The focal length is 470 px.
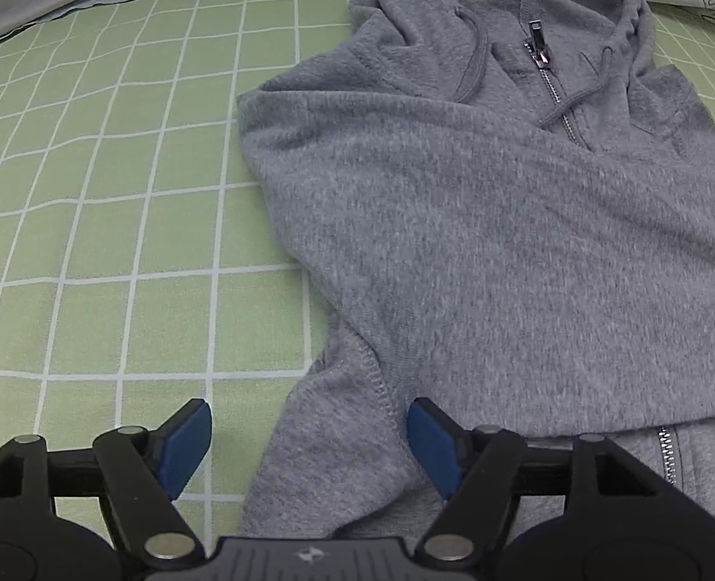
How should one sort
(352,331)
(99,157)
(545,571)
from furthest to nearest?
(99,157) → (352,331) → (545,571)

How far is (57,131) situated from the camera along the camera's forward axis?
0.763ft

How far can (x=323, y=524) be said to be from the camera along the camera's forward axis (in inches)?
5.33

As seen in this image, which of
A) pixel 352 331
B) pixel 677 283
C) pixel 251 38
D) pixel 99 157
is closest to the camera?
pixel 352 331

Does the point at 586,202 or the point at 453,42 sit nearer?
the point at 586,202

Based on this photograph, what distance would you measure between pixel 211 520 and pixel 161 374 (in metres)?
0.06

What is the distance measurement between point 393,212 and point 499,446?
0.358 feet

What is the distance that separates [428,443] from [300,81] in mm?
184

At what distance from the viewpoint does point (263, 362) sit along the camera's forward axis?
17.5 cm

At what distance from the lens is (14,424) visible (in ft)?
0.51

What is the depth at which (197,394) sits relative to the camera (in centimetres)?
16.7

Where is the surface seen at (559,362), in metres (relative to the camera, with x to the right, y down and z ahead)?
(0.076, 0.027, 0.165)

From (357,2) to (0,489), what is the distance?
0.32 m

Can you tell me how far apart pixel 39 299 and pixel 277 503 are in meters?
0.14

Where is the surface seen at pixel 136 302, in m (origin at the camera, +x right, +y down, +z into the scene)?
(-0.093, 0.005, 0.184)

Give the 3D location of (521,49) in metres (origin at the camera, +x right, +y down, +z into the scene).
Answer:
(0.100, -0.141, 0.241)

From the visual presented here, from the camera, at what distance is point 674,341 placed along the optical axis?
0.563ft

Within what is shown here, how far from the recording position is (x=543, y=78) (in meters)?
0.24

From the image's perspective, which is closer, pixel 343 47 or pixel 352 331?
pixel 352 331

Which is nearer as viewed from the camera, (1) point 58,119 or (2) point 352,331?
(2) point 352,331

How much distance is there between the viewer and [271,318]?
0.18m

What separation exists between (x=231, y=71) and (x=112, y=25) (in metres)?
0.14

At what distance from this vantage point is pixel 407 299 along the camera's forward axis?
165 mm
